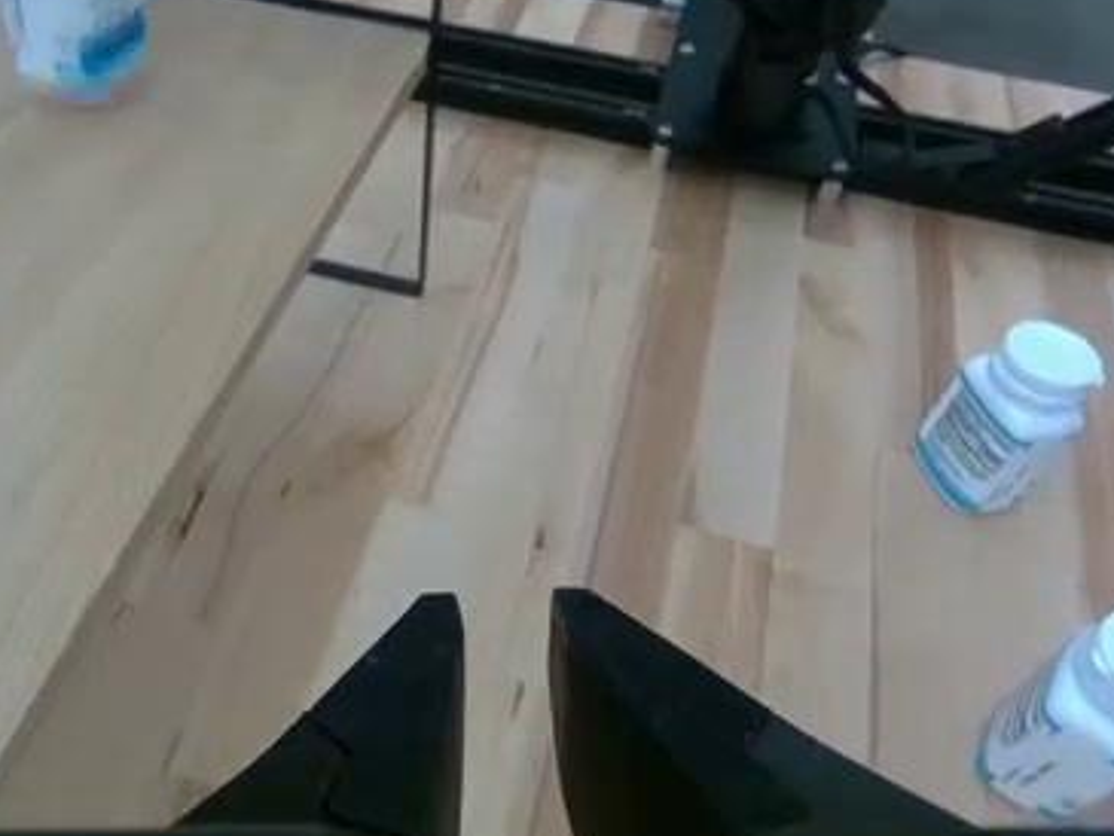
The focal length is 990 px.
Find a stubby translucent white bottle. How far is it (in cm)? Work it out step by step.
Position in the image: (1008, 410)
Edge pixels: (940, 491), (1075, 334)
Span in the image = sqrt((1075 - 940)^2 + (491 - 334)^2) = 207 px
Real span ≈ 9.0 cm
Distance = focal length * real span / span in the image = 990 * 9.0 / 207 = 43.0 cm
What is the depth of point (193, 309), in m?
0.317
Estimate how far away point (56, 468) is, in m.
0.276
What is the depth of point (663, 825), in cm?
7.0
